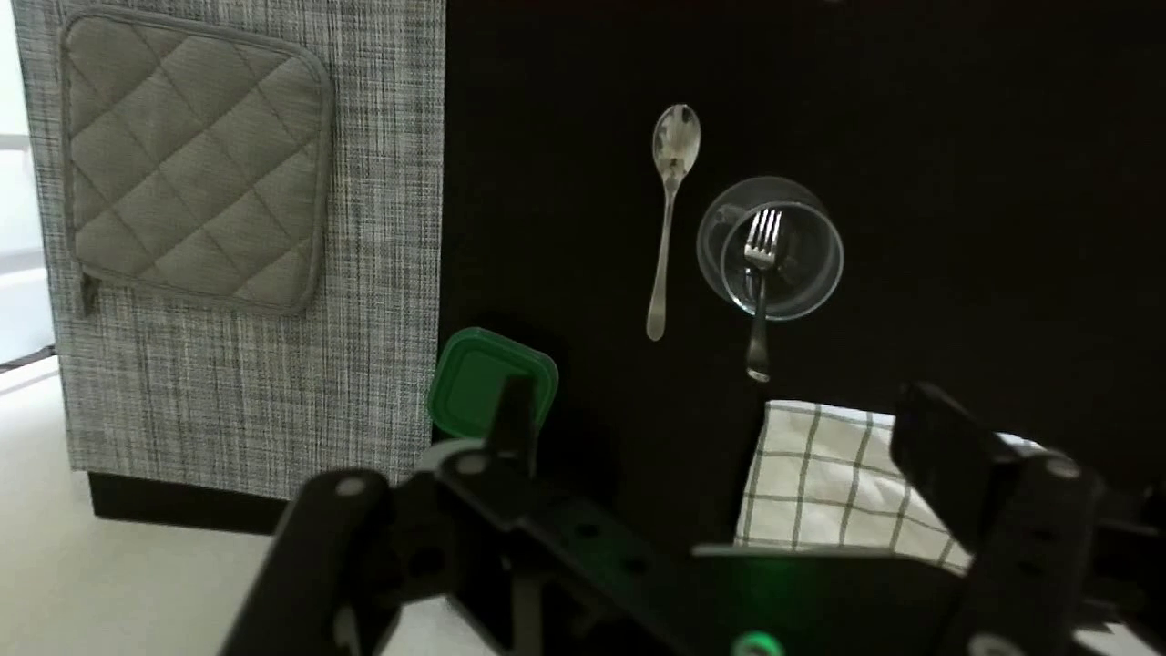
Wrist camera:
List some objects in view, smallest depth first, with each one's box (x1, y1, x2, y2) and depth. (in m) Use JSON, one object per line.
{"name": "clear glass cup", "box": [697, 177, 844, 322], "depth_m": 0.460}
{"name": "metal fork", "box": [744, 209, 782, 383], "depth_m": 0.462}
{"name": "metal spoon", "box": [647, 104, 701, 341], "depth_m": 0.474}
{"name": "gray quilted potholder", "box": [61, 7, 333, 313], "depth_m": 0.507}
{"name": "green plastic container", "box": [428, 327, 558, 438], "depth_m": 0.507}
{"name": "white checkered cloth", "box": [736, 401, 969, 572], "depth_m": 0.527}
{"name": "gray woven placemat", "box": [15, 0, 445, 497], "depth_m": 0.575}

